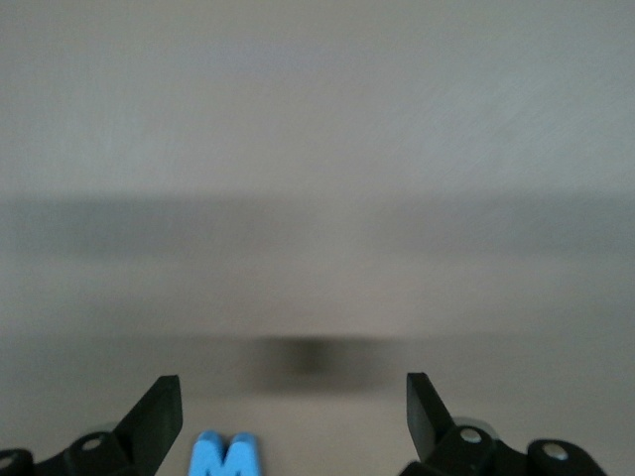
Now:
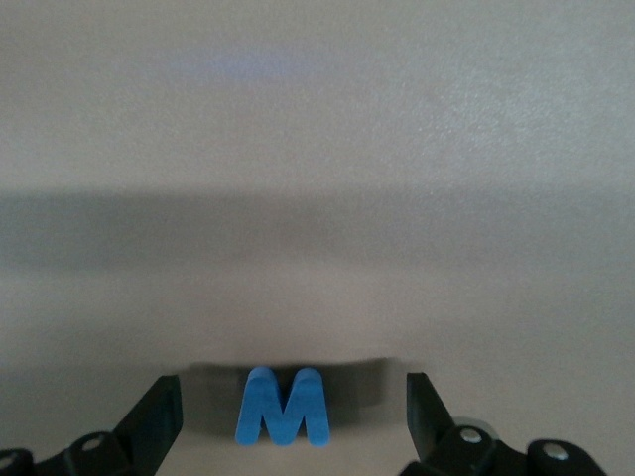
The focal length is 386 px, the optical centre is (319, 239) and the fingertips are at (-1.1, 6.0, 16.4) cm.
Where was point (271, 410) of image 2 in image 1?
[214, 465]
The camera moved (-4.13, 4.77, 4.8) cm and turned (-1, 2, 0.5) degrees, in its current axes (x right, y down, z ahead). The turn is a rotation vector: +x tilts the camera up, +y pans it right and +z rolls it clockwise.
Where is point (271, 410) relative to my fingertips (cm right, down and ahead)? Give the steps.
Match in image 1: (214, 465)
Lens distortion: small
Without the rotation = (214, 465) rotated by (1, -2, -0.5) degrees = (202, 459)
Disparity in x = 202 - 271 = -69 px
Pixels from centre = 202 - 319 = -117 px
Depth = (focal length * move right - pixels from centre * move ahead) / disparity = (386 * (-4.13) - (-117) * 4.8) / (-69) = (-1594.18 - (-561.6)) / (-69) = -1032.58 / (-69) = 15.0 cm
Right of the camera = (x - centre x) * depth / focal length = (271 - 319) * 15.0 / 386 = -1.9 cm
Down from the camera = (y - centre y) * depth / focal length = (410 - 239) * 15.0 / 386 = 6.6 cm
From the fingertips = (right, down, depth) - fingertips = (-1.9, 6.6, 15.0) - (-1.1, 6.0, 16.4) = (-0.8, 0.6, -1.4) cm
Between the fingers? yes
